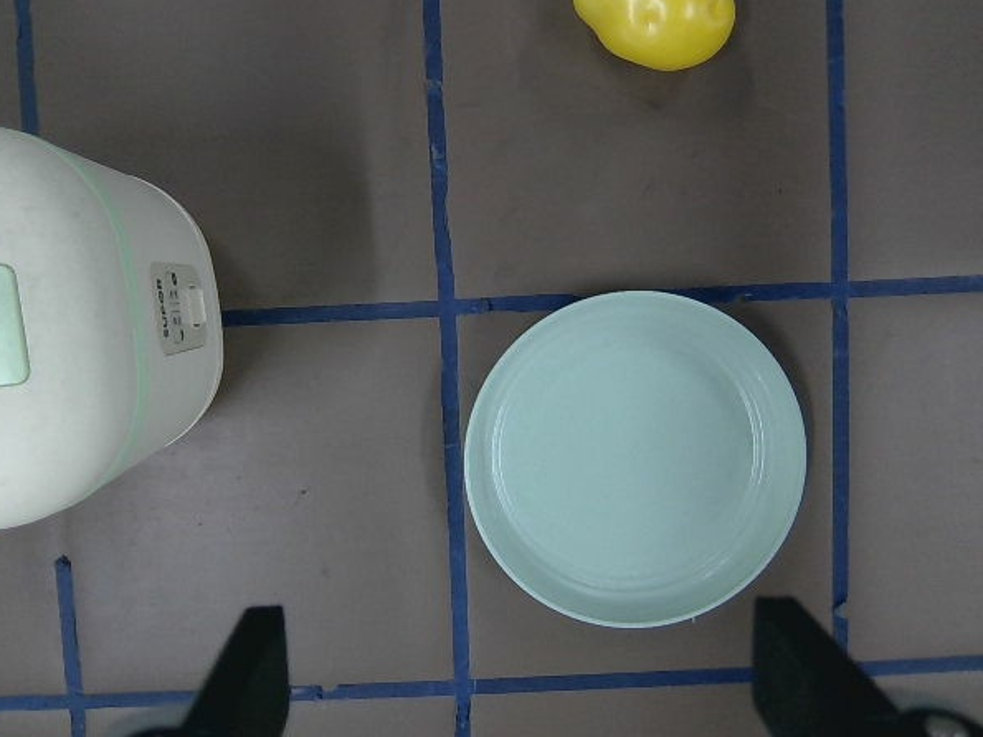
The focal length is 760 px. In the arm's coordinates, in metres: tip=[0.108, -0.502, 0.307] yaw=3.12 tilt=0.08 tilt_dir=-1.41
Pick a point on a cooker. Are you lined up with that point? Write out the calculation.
Cooker: pixel (42, 359)
Going straight down, the gripper lands at: (487, 431)
Error right in the picture ~ -0.171 m
Error up in the picture ~ 0.052 m
Picture right, in the arm's axes = (cos(yaw), sin(yaw)) = (cos(3.12), sin(3.12)) = (-1.000, 0.022)
Picture up, in the arm's axes = (-sin(yaw), cos(yaw)) = (-0.022, -1.000)
Move = error right * picture right + error up * picture up = -0.171 * (-1.000, 0.022) + 0.052 * (-0.022, -1.000) = (0.170, -0.056) m
New position = tip + move = (0.108, -0.502) + (0.170, -0.056) = (0.278, -0.558) m
Length of the move = sqrt(0.170**2 + (-0.056)**2) = 0.179 m
Lined up (within 0.02 m)? 0.179 >= 0.02, so no
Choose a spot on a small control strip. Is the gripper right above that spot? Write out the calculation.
Small control strip: pixel (179, 313)
Going straight down, the gripper lands at: (487, 431)
Error right in the picture ~ -0.148 m
Error up in the picture ~ 0.071 m
Picture right, in the arm's axes = (cos(yaw), sin(yaw)) = (cos(3.12), sin(3.12)) = (-1.000, 0.022)
Picture up, in the arm's axes = (-sin(yaw), cos(yaw)) = (-0.022, -1.000)
Move = error right * picture right + error up * picture up = -0.148 * (-1.000, 0.022) + 0.071 * (-0.022, -1.000) = (0.146, -0.074) m
New position = tip + move = (0.108, -0.502) + (0.146, -0.074) = (0.254, -0.576) m
Length of the move = sqrt(0.146**2 + (-0.074)**2) = 0.164 m
Lined up (within 0.02 m)? 0.164 >= 0.02, so no
